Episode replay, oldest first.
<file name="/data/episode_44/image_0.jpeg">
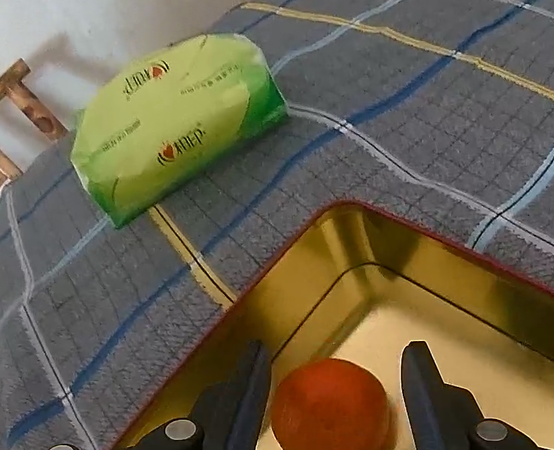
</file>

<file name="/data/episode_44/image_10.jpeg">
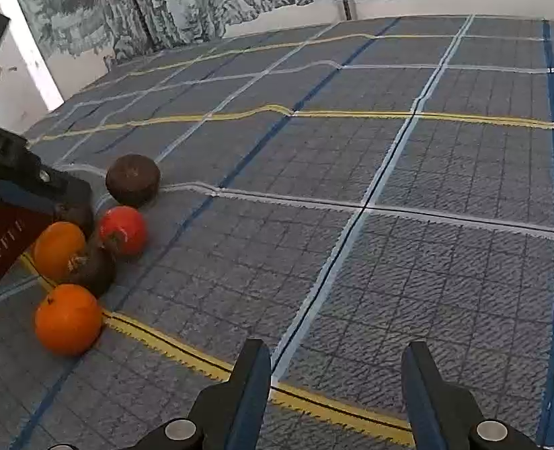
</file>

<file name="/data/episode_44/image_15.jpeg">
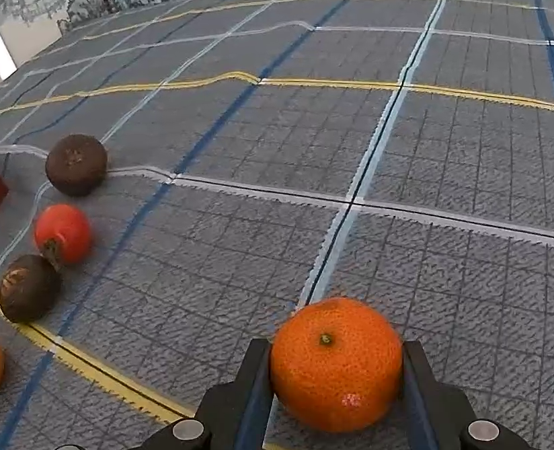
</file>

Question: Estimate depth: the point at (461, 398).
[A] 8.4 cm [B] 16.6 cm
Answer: A

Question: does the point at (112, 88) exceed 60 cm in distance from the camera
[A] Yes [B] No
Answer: B

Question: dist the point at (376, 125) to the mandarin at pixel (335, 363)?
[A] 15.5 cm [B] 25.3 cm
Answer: A

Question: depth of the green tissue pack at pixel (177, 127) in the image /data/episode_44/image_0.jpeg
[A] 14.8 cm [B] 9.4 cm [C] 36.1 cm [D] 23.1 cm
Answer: D

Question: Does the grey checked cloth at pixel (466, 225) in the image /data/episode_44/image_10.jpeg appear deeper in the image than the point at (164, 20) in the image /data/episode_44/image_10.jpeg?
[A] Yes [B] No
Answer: B

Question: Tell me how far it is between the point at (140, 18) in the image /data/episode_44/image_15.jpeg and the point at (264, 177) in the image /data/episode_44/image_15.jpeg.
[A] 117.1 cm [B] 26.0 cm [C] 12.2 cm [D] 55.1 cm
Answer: D

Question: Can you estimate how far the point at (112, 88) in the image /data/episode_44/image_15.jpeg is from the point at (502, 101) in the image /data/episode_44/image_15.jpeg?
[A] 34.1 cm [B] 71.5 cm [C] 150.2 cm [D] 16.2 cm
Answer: A

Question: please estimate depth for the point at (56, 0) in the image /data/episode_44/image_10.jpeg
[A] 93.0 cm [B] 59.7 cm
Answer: A

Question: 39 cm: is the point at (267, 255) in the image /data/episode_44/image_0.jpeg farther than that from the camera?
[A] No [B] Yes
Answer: A

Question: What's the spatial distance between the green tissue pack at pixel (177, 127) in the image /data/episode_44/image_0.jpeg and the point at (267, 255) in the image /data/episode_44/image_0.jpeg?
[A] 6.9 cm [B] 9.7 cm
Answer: B

